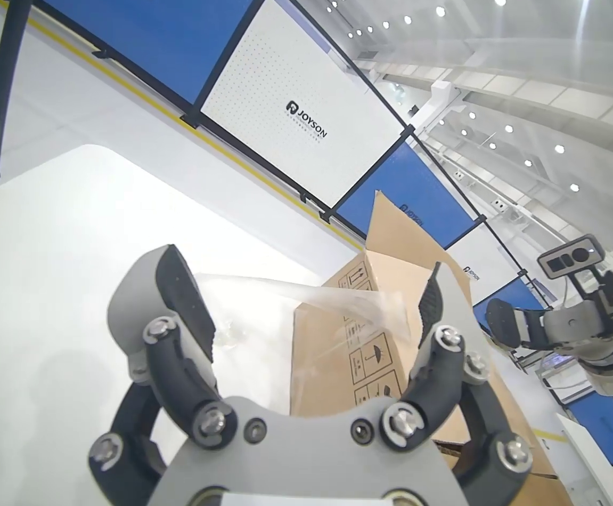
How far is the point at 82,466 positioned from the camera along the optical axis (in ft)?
0.54

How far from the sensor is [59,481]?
152mm

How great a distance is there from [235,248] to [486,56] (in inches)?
339.03

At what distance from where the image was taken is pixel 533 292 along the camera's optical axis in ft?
12.06

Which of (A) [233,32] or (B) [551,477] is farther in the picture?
(A) [233,32]

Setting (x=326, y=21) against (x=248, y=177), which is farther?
(x=326, y=21)

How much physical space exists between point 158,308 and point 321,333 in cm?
27.3

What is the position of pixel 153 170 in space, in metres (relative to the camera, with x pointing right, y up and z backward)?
(-0.838, 0.450, -1.374)

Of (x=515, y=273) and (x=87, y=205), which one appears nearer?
(x=87, y=205)

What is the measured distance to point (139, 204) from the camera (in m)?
0.35

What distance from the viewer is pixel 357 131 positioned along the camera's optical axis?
2.16 metres

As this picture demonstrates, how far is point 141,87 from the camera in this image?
1.85 meters

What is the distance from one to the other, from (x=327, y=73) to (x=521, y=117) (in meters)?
7.02

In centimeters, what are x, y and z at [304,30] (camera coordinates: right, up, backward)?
(-1.6, 154.7, -169.6)

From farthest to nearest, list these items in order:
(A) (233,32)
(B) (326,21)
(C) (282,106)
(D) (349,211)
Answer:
1. (B) (326,21)
2. (D) (349,211)
3. (C) (282,106)
4. (A) (233,32)

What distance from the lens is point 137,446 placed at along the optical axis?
69 mm

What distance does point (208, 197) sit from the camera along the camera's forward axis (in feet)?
5.16

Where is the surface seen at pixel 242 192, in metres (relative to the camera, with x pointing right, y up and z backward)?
(-0.476, 0.456, -1.905)

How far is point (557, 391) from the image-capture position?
15.640 feet

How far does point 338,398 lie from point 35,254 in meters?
0.32

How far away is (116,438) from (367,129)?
7.975 feet

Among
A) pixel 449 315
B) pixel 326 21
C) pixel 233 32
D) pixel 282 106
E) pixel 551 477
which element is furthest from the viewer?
pixel 326 21

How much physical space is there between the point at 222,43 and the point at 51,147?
4.360 ft
